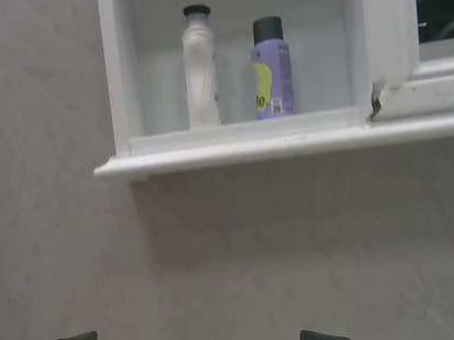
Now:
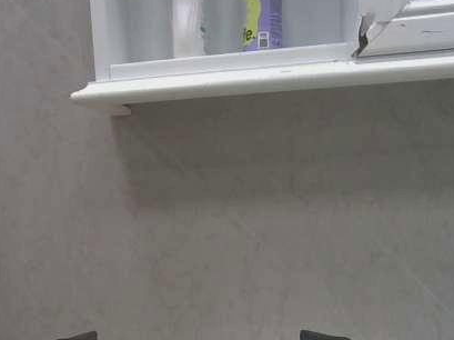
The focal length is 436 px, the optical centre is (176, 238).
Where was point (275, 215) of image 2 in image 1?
[298, 270]
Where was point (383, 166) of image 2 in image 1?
[403, 217]
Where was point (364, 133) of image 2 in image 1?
[381, 186]
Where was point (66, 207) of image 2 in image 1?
[88, 272]
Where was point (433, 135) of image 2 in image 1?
[450, 184]
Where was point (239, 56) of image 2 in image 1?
[254, 124]
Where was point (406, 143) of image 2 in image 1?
[424, 194]
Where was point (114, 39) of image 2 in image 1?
[131, 113]
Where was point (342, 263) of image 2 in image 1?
[369, 316]
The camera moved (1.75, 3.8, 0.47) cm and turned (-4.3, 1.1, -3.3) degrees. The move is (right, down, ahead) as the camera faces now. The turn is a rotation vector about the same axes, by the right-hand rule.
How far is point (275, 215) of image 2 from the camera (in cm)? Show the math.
Same point in image 1: (298, 270)
Lens distortion: small
With the camera's turn undone = (298, 270) rotated by (4.3, -1.1, 3.3) degrees = (288, 244)
Shift in y = 244 - 215 = 29 px
Pixels from centre = 244 - 238 = 6 px
Depth = (focal length * move down - pixels from centre * move ahead) / shift = (436 * 3.8 - 6 * 0.47) / 29 = (1656.8 - 2.82) / 29 = 1653.98 / 29 = 57.0 cm
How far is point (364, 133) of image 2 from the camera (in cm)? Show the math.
Same point in image 1: (381, 186)
Lens distortion: small
With the camera's turn undone = (381, 186) rotated by (4.3, -1.1, 3.3) degrees = (377, 165)
Shift in y = 165 - 133 = 32 px
Pixels from centre = 165 - 238 = -73 px
Depth = (focal length * move down - pixels from centre * move ahead) / shift = (436 * 3.8 - (-73) * 0.47) / 32 = (1656.8 - (-34.31)) / 32 = 1691.11 / 32 = 52.8 cm
